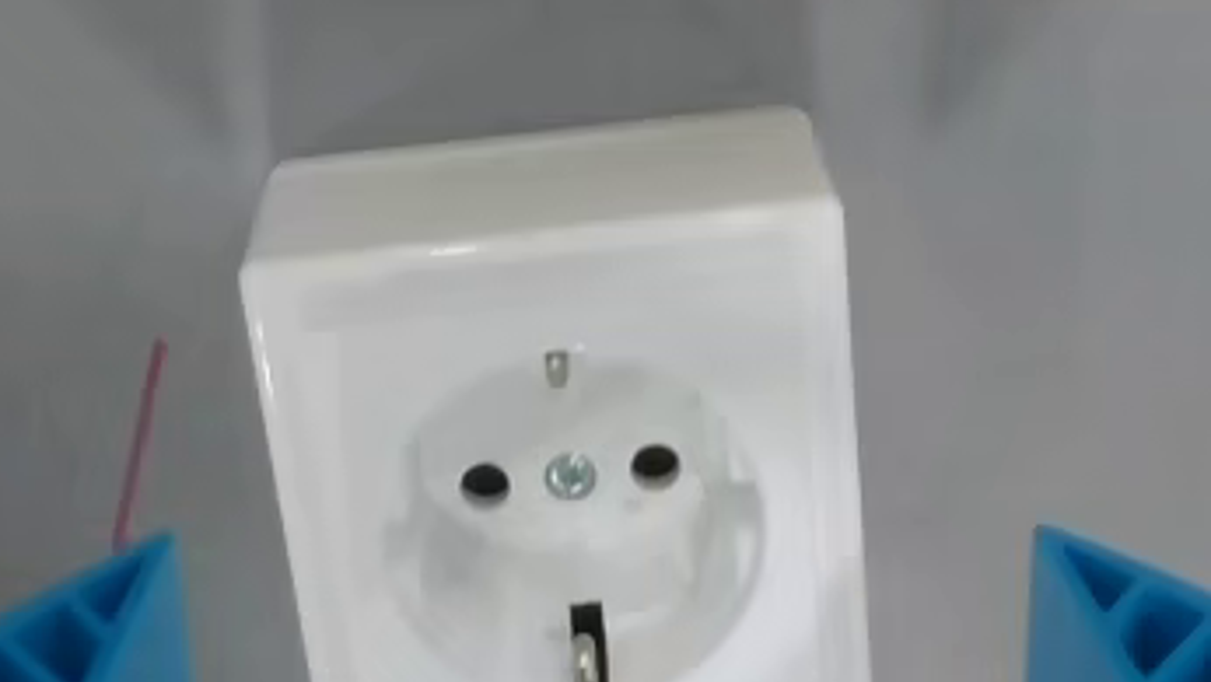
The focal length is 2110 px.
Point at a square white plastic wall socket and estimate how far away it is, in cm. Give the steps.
Pixel: (554, 361)
Edges: (278, 483), (852, 419)
Span in the image = sqrt((852 - 278)^2 + (483 - 419)^2) = 578 px
True span: about 6.0 cm
Distance = focal length * true span / span in the image = 2110 * 6.0 / 578 = 21.9 cm
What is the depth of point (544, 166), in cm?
23.8
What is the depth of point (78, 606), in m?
0.136
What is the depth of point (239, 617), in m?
0.277
